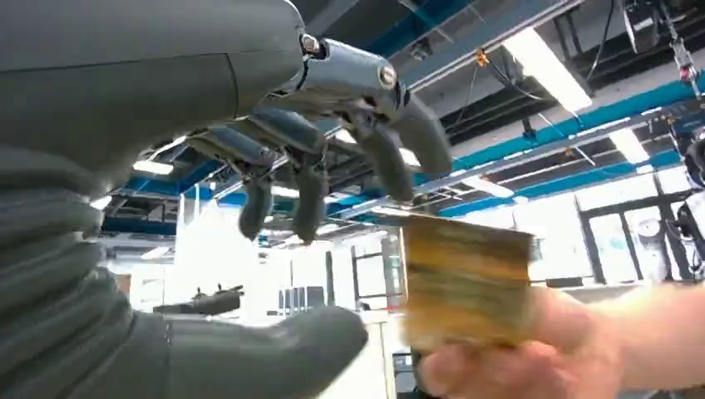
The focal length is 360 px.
Prompt: Next, the distance between the point at x=379, y=327 and the point at x=378, y=47. In meters, please. Reply in plain English.
Response: ~2.56 metres

Prompt: For this image, determine the depth of the point at x=378, y=47. In meters, please. Reply in plain English.
Response: Roughly 2.67 metres from the viewpoint.

Prompt: Range to the point at x=379, y=327 (meters)? Reply in plain English.
Response: About 0.49 metres.

